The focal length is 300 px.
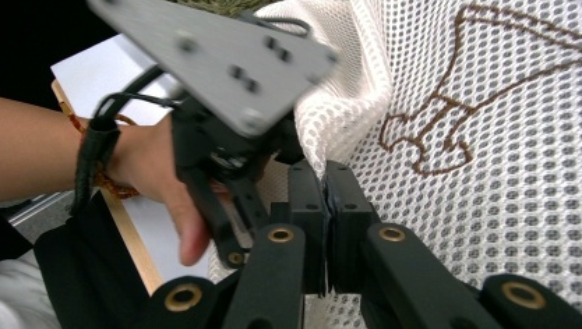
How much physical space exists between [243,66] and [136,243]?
0.20m

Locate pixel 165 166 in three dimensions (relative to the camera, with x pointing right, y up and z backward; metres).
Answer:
(-0.076, -0.001, -0.183)

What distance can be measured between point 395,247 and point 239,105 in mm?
72

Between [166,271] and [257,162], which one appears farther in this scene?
[166,271]

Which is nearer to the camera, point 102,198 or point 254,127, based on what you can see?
point 254,127

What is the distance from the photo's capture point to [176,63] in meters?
0.10

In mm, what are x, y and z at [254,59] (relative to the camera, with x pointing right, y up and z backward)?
(-14, 41, -119)

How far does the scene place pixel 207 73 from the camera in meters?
0.11

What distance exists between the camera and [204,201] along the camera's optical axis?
15.4 cm

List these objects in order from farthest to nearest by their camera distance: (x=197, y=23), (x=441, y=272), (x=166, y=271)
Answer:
(x=166, y=271), (x=197, y=23), (x=441, y=272)

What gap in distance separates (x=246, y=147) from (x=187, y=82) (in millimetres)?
48

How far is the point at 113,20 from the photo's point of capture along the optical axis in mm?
102

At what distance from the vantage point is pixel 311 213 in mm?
77

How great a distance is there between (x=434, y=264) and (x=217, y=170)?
0.382ft

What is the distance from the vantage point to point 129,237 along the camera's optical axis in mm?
257

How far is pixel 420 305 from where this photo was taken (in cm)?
5.1

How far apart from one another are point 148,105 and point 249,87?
296 mm

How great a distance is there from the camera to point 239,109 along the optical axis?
109 millimetres

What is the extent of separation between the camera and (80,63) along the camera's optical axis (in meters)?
0.44

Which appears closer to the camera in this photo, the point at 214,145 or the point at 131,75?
the point at 214,145

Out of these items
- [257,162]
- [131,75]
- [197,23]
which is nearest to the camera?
[197,23]

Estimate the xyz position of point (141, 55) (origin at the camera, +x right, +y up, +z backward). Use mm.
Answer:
(-214, 157, -432)
